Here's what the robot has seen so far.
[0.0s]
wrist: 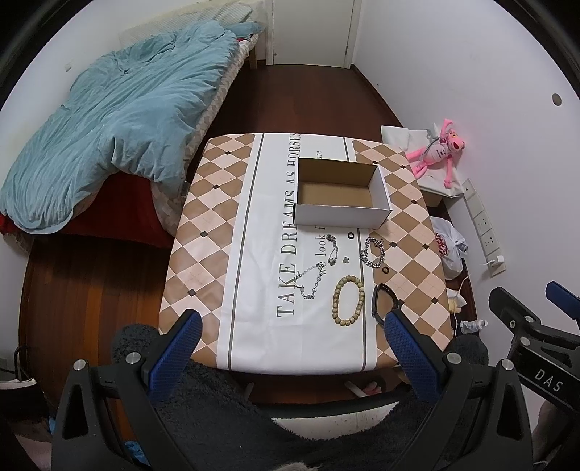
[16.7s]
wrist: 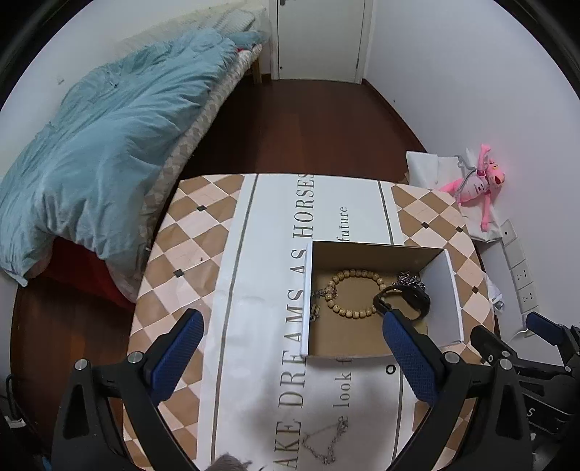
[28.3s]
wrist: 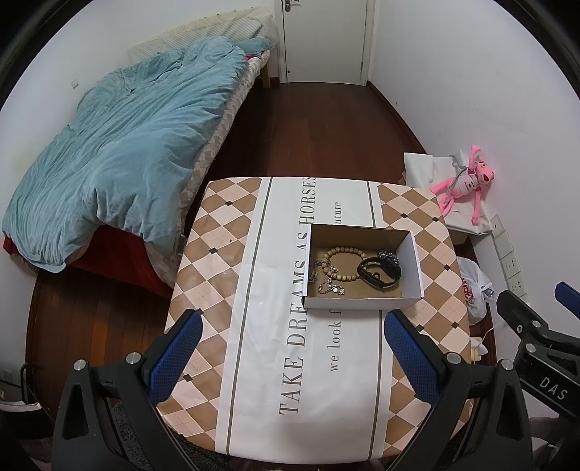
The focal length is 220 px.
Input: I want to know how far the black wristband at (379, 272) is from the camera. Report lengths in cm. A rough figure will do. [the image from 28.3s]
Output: 37
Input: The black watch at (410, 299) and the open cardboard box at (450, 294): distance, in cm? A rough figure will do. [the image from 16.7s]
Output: 6
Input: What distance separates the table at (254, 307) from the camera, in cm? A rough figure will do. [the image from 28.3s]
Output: 35
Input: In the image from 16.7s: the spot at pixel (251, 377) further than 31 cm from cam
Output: no
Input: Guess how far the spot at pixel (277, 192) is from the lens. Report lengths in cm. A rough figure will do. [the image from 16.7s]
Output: 36
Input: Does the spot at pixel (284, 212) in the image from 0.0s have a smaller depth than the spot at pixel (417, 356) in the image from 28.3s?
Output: no
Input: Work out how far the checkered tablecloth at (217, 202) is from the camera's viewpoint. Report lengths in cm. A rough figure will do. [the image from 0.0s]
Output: 45
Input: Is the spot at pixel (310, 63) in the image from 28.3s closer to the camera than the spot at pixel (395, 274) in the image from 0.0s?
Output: no
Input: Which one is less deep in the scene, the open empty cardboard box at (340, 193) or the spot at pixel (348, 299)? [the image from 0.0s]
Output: spot at pixel (348, 299)
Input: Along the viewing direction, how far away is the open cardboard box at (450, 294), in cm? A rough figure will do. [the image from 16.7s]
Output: 21
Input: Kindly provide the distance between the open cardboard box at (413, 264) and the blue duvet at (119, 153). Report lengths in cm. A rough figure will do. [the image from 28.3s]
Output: 62
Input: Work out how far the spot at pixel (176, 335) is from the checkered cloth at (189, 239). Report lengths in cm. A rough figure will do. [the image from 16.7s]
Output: 26
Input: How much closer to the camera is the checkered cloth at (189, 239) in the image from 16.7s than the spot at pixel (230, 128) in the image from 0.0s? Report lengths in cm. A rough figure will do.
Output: 93
